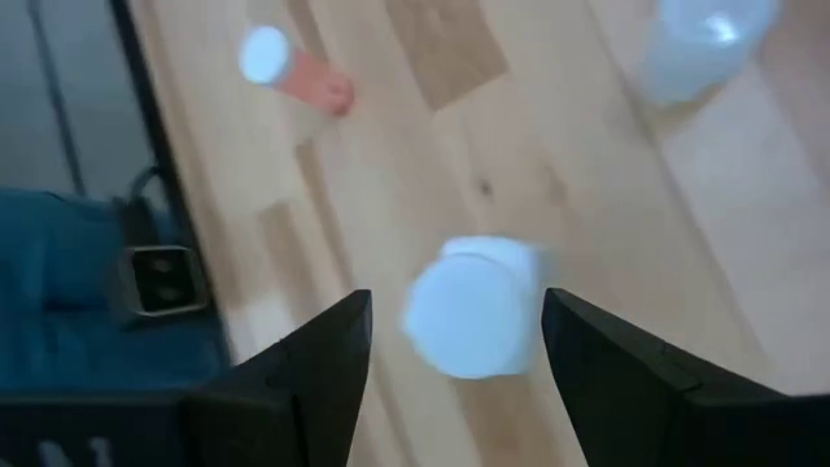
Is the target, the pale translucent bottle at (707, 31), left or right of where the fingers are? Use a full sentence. To line up with the pale translucent bottle at (707, 31), the gripper must shift right.
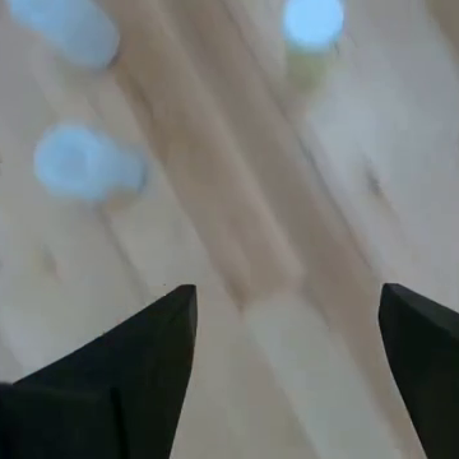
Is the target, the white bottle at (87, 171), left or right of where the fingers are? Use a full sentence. To line up with the white bottle at (87, 171), the gripper must shift left.
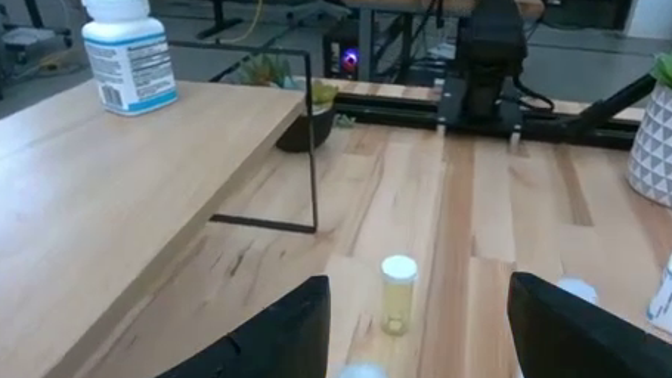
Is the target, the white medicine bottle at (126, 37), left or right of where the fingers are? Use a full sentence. To line up with the white medicine bottle at (126, 37), the gripper must shift left.
